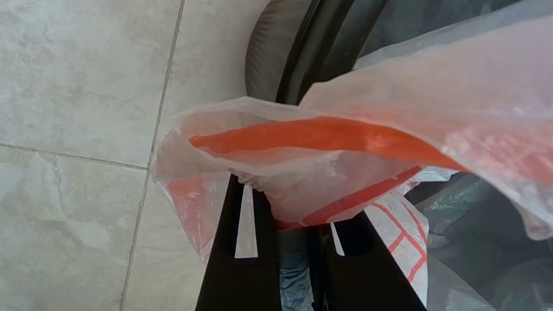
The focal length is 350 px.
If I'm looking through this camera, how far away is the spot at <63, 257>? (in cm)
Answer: The camera is 36.1 centimetres from the spot at <63, 257>.
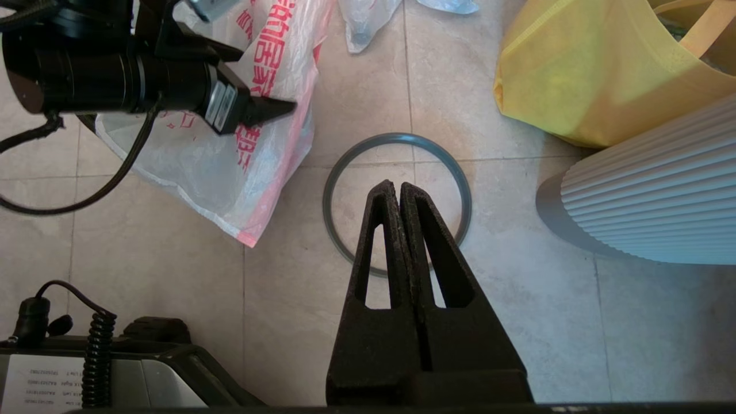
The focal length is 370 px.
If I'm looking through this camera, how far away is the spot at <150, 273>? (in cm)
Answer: The camera is 63.2 centimetres from the spot at <150, 273>.
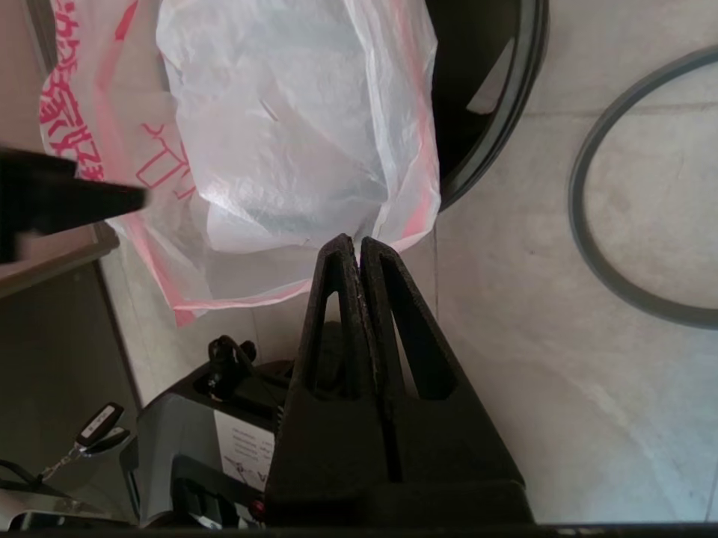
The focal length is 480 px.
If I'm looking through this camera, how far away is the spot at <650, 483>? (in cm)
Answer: The camera is 56.9 centimetres from the spot at <650, 483>.
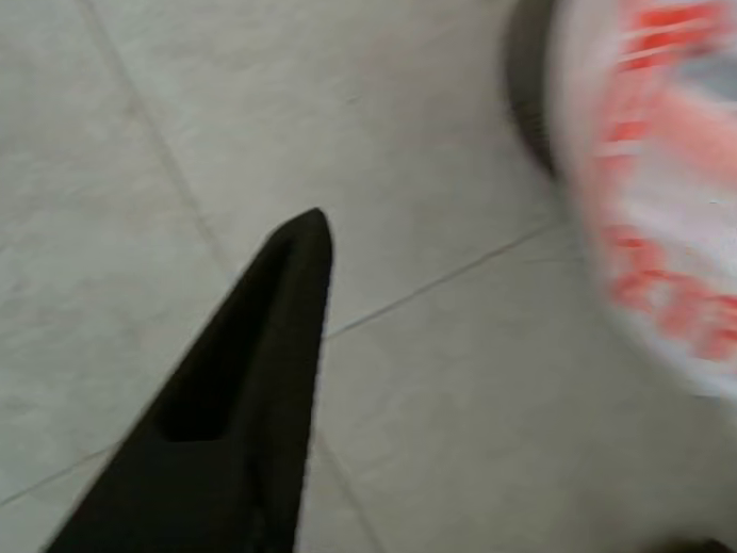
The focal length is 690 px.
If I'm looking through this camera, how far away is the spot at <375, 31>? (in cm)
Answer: The camera is 46.8 centimetres from the spot at <375, 31>.
